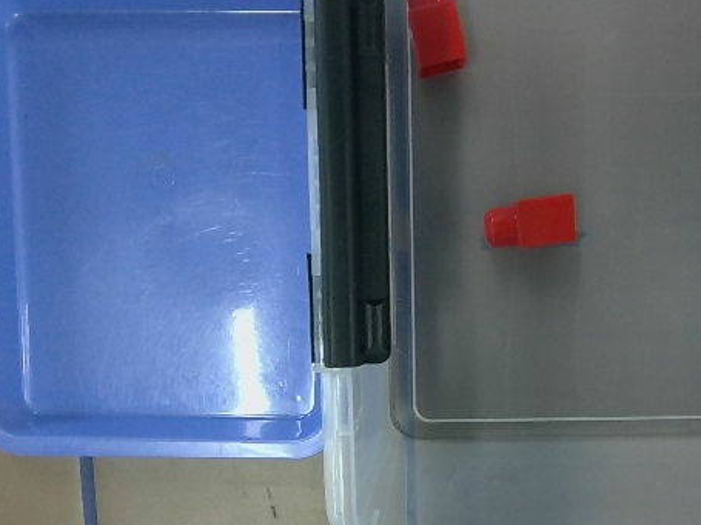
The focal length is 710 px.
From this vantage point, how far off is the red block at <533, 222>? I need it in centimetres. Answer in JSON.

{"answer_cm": 46.5}

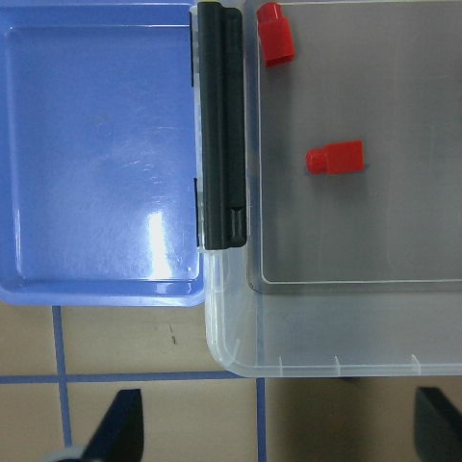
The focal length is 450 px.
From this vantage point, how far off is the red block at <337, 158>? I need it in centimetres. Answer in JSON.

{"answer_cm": 46.2}

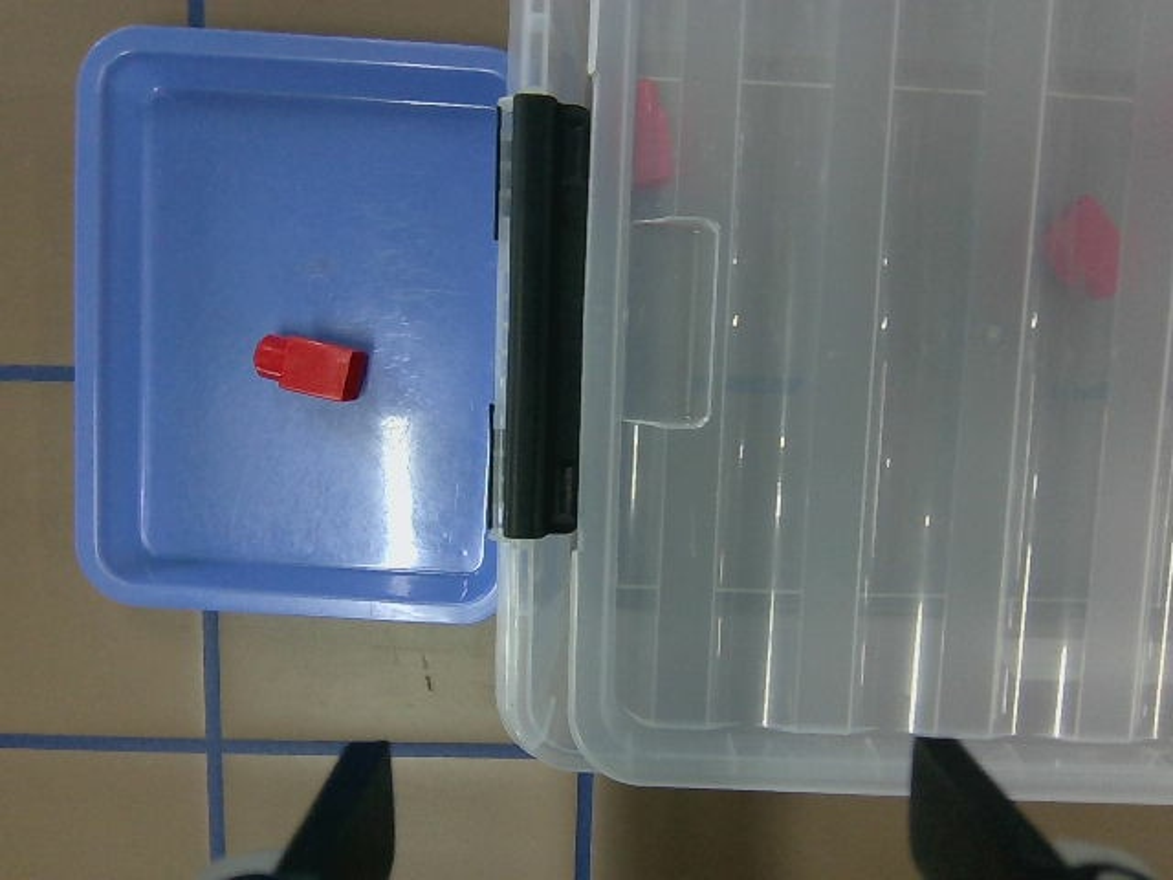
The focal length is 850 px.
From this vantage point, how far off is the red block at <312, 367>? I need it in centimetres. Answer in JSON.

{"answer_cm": 49.0}

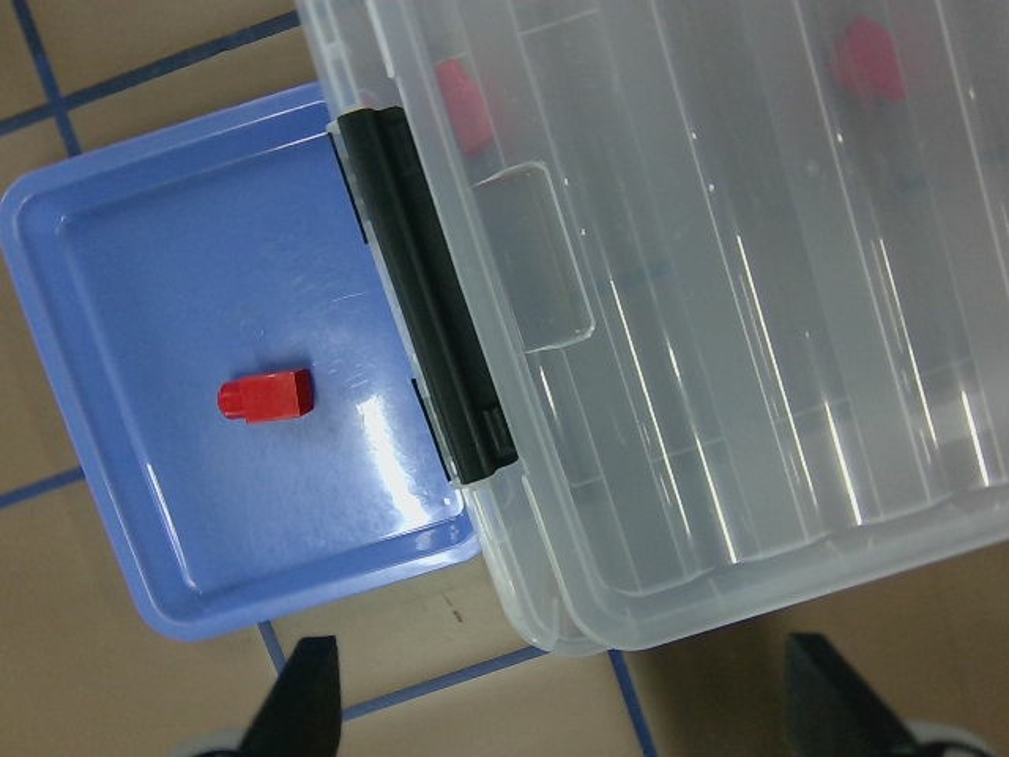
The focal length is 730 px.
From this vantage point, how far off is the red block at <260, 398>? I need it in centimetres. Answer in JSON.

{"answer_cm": 48.9}

